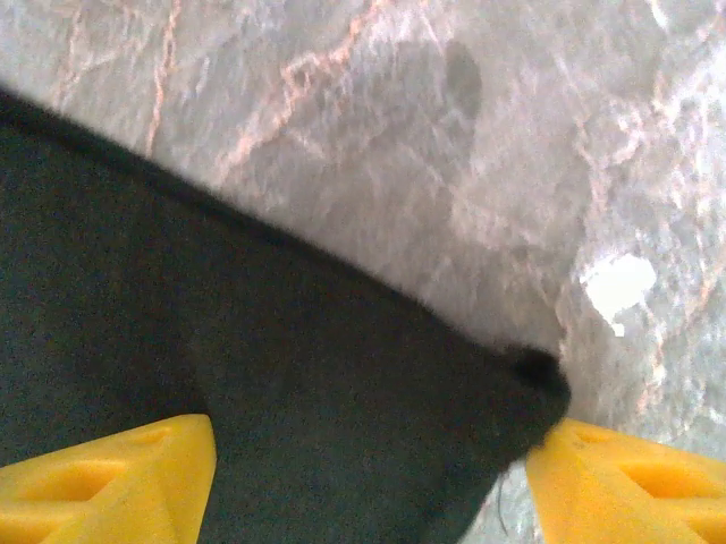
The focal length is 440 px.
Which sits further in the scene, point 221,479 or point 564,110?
point 221,479

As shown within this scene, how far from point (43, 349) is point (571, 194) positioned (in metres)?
0.104

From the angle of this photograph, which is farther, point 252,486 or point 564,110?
point 252,486

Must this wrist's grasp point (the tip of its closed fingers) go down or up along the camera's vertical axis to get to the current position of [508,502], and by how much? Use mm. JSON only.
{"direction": "down", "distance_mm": 17}

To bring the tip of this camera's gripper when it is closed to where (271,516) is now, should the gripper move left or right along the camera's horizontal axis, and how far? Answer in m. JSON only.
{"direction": "left", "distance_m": 0.022}

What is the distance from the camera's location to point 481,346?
8.6cm

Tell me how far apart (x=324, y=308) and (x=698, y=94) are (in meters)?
0.072

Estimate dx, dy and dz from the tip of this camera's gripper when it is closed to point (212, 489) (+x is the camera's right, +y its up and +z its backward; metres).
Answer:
(-0.034, -0.013, -0.003)

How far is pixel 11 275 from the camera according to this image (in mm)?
83

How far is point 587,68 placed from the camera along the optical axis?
0.070 meters

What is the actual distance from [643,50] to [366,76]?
4.4 cm

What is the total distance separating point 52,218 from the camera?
0.080m

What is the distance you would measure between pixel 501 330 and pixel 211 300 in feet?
0.183

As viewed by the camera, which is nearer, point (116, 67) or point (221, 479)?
point (116, 67)

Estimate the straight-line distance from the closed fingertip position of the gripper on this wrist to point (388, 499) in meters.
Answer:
0.015

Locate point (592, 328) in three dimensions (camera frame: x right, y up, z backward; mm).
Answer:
(43, -11, -84)

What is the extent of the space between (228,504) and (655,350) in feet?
0.310

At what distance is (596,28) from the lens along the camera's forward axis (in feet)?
0.224

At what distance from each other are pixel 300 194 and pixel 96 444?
0.183 ft

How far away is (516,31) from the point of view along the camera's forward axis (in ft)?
0.226

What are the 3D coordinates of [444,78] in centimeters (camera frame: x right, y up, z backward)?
(1.2, 3.1, -7.1)

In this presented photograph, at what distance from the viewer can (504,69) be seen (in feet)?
0.232

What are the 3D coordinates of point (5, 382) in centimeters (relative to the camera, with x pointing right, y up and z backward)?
(-7.3, -2.3, -8.9)

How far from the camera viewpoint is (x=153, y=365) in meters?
0.087

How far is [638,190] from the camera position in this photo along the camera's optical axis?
0.076 m
